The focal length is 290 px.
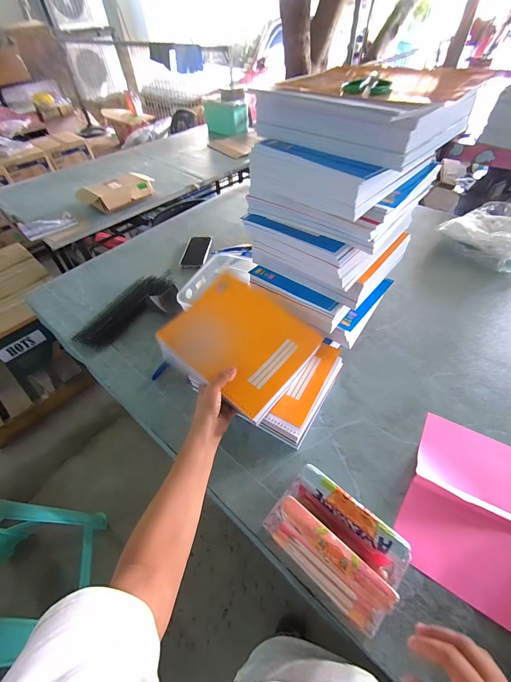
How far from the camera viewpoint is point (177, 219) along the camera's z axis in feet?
3.85

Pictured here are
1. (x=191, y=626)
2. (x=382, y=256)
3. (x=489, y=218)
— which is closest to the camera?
(x=382, y=256)

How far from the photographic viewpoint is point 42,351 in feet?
5.32

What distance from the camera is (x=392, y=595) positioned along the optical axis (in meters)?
0.32

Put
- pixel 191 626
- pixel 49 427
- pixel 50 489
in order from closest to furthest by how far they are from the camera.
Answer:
pixel 191 626 → pixel 50 489 → pixel 49 427

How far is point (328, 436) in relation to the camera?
1.841ft

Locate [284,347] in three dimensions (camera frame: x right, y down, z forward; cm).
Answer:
(5.3, 1.1, 53.0)

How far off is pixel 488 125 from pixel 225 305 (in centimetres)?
198.7

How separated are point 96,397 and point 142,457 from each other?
2.065 feet

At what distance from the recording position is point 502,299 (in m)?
0.79

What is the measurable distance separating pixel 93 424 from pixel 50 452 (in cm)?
26.7

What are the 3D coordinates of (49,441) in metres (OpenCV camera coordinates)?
(-1.131, 0.554, 1.618)

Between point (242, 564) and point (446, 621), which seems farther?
point (242, 564)

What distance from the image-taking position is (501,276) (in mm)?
848

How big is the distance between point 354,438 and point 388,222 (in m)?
0.38

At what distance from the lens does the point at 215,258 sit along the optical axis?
86.5 centimetres

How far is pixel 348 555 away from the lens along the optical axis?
0.35m

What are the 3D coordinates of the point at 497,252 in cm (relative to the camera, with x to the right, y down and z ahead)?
(70.2, -25.8, 85.4)

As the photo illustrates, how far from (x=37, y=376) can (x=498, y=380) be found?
2012 mm

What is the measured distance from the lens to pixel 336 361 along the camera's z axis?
24.02 inches

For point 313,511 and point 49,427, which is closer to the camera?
point 313,511

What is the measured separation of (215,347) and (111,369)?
0.28 meters

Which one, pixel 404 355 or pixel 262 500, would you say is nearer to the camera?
pixel 262 500
